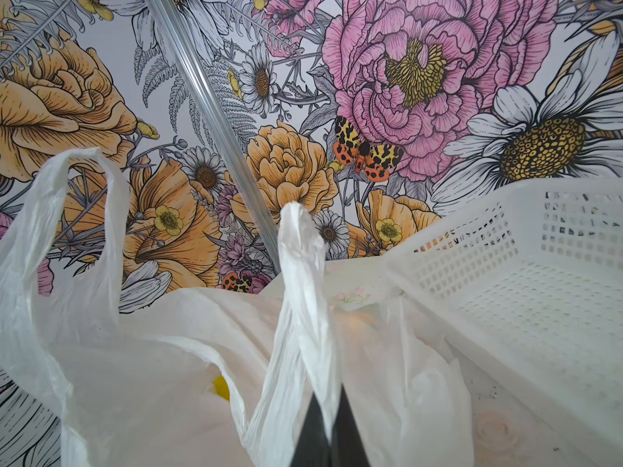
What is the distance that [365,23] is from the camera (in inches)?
17.80

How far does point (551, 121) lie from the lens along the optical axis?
1.190 feet

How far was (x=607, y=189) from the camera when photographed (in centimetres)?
27.2

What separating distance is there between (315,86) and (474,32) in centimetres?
28.5

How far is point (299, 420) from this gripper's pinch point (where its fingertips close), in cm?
6.6

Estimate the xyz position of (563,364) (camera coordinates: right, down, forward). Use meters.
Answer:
(0.241, 0.117, 0.227)

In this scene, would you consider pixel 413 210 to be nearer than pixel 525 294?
No

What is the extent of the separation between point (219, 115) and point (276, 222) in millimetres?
302

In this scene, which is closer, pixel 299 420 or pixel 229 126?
pixel 299 420

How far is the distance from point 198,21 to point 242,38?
0.423ft

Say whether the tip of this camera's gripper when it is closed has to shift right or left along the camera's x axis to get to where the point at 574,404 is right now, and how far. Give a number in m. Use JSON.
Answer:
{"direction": "right", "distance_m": 0.132}

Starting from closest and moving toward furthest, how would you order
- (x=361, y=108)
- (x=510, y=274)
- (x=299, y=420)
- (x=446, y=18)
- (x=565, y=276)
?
(x=299, y=420) < (x=565, y=276) < (x=510, y=274) < (x=446, y=18) < (x=361, y=108)

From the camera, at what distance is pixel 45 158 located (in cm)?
47.9

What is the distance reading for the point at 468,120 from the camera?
0.421 meters

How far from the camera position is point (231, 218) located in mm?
725

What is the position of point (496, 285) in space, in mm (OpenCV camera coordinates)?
(261, 69, 348)

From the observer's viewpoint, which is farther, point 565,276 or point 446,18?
point 446,18

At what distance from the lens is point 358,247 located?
662mm

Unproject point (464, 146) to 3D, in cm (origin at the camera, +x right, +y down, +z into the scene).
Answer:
(26.3, -13.8, 43.8)

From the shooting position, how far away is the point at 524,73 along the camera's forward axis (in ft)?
1.185

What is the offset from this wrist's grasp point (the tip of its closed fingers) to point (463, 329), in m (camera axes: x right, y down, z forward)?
(0.112, 0.015, 0.099)

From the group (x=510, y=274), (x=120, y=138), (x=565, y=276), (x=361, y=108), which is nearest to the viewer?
(x=565, y=276)

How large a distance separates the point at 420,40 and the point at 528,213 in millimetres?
298

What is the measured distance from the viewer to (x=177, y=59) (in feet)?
2.203

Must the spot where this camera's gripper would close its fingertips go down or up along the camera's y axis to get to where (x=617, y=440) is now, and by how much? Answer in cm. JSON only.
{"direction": "down", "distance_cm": 3.2}

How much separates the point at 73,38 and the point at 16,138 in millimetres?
211

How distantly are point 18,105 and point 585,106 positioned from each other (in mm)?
851
